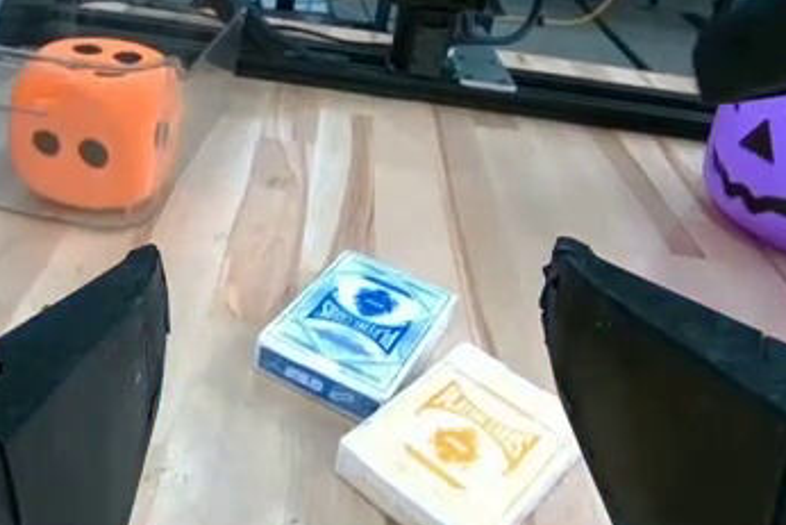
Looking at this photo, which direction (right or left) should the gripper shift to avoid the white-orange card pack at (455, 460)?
left
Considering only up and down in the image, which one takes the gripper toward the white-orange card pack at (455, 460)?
down
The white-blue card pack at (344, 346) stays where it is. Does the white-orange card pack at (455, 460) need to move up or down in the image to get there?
up
